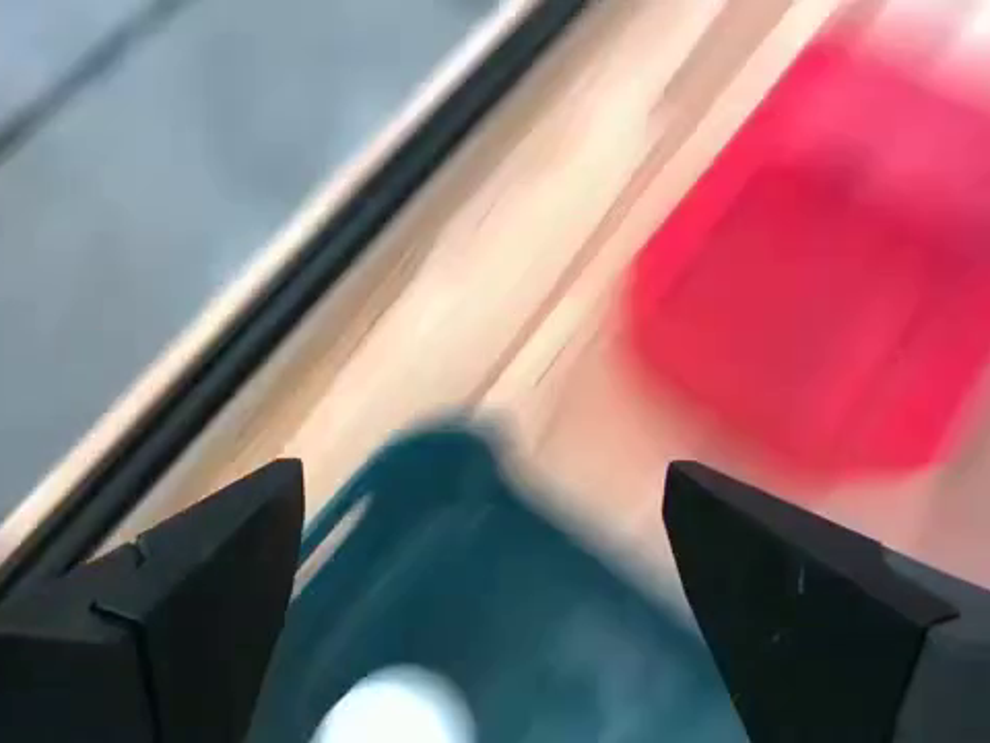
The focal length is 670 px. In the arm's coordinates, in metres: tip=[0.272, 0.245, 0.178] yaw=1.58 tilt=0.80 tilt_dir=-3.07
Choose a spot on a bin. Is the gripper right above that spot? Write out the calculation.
Bin: at (475, 599)
Spot straight below the gripper: (495, 617)
Error right in the image: about -0.009 m
Error up in the image: about 0.008 m
Image right, in the arm's axes = (cos(yaw), sin(yaw)) = (cos(1.58), sin(1.58)) = (-0.009, 1.000)
Image up, in the arm's axes = (-sin(yaw), cos(yaw)) = (-1.000, -0.009)
Move = error right * image right + error up * image up = -0.009 * (-0.009, 1.000) + 0.008 * (-1.000, -0.009) = (-0.008, -0.009) m
Target = tip + move = (0.272, 0.245) + (-0.008, -0.009) = (0.264, 0.236) m
Distance to move = sqrt((-0.008)^2 + (-0.009)^2) = 0.012 m
Lined up (within 0.02 m)? 0.012 < 0.02, so yes
